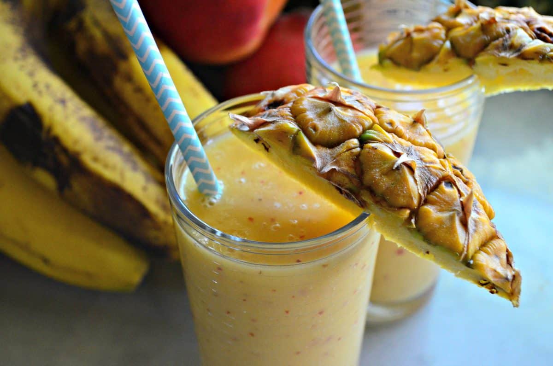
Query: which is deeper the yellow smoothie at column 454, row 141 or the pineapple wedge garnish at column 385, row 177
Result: Between the yellow smoothie at column 454, row 141 and the pineapple wedge garnish at column 385, row 177, the greater distance from the camera belongs to the yellow smoothie.
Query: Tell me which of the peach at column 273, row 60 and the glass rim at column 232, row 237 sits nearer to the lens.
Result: Measured from the camera, the closer of the peach at column 273, row 60 and the glass rim at column 232, row 237 is the glass rim.
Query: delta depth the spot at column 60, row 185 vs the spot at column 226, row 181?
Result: Depth-wise, the spot at column 60, row 185 exceeds the spot at column 226, row 181 by 5.0 cm.
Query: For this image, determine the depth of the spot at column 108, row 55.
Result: The spot at column 108, row 55 has a depth from the camera of 39.7 cm.
